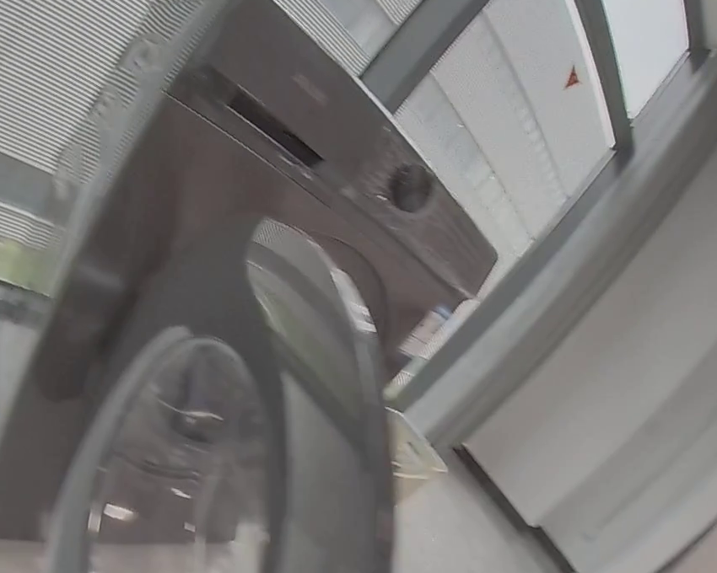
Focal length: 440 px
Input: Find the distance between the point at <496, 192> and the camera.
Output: Approximately 6.3ft
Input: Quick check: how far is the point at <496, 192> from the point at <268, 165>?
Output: Approximately 5.5ft
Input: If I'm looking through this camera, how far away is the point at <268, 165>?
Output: Approximately 1.4ft
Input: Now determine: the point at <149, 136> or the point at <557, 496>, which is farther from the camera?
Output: The point at <557, 496>
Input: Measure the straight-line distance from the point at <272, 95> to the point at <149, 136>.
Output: Approximately 0.4ft
